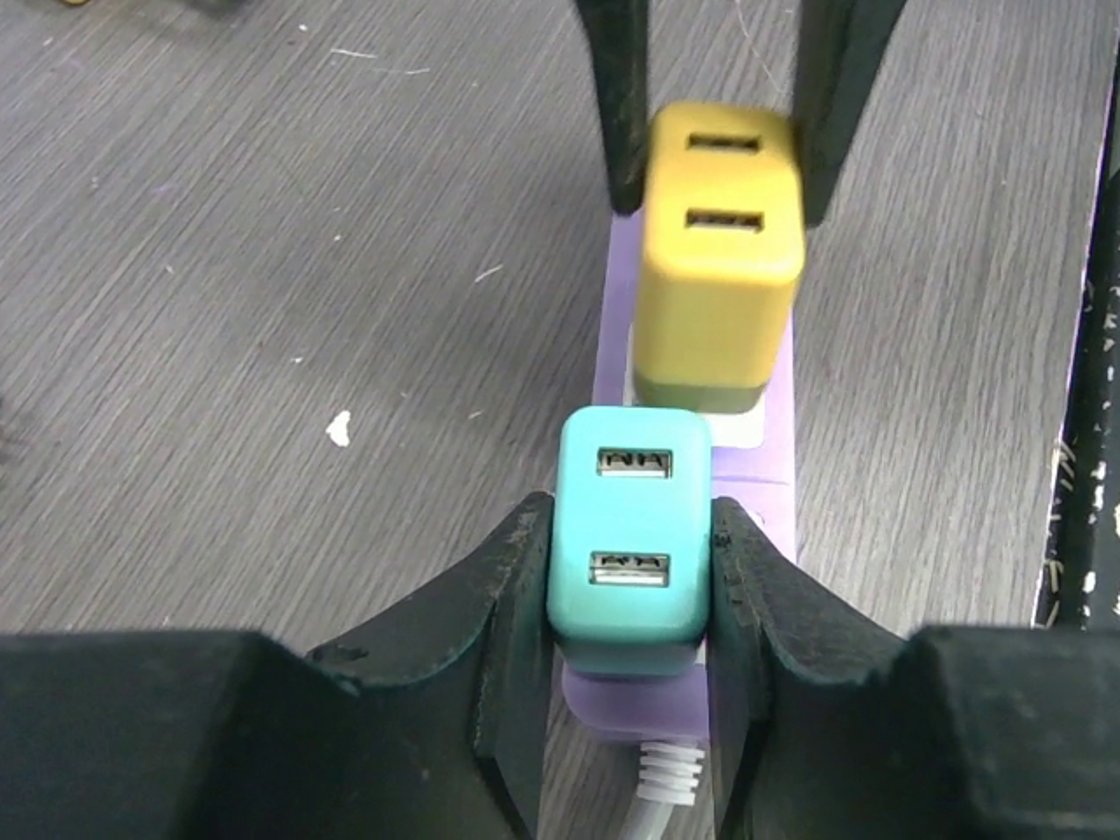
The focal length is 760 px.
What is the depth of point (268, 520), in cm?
19.8
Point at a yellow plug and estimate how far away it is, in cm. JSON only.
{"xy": [723, 188], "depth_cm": 12.3}
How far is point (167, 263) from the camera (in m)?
0.233
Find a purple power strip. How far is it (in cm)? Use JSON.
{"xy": [651, 709], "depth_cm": 14.8}
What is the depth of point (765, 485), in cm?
17.1
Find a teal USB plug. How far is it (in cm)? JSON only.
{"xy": [630, 525], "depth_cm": 11.9}
